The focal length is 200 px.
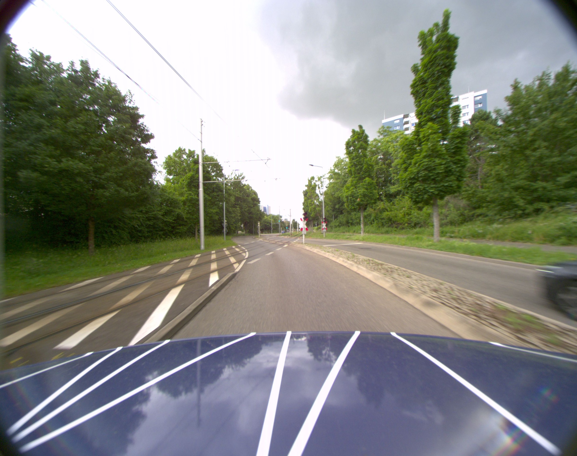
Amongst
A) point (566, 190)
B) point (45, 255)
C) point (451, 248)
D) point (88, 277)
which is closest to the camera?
point (88, 277)

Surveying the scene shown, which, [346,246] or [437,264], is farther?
[346,246]

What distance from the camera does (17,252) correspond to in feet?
39.7

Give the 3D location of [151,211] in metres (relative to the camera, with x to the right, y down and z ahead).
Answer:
(-14.17, -1.89, 20.70)

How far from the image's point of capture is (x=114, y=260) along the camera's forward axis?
10.9m

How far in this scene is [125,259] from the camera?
11386 mm

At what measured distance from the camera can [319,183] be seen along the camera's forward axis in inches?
1327

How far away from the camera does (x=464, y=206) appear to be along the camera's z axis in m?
17.9

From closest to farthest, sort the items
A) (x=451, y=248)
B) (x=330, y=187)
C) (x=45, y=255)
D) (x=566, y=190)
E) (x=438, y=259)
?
(x=438, y=259)
(x=451, y=248)
(x=45, y=255)
(x=566, y=190)
(x=330, y=187)

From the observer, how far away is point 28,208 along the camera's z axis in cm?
1447

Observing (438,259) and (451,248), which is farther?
(451,248)

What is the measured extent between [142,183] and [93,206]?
249cm

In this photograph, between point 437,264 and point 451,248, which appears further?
point 451,248

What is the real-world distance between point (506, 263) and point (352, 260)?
5134 mm

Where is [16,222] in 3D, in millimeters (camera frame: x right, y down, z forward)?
(-16737, -477, 12417)

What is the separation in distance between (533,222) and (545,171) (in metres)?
3.07

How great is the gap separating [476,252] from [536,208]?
855 cm

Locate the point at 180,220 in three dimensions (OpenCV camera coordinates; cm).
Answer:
(-1368, -126, 2533)

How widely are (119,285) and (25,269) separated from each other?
6.14 metres

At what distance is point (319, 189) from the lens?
32901 millimetres

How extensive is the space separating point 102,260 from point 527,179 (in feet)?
85.9

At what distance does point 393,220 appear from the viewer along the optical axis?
23.4m

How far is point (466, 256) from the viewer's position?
28.7 feet
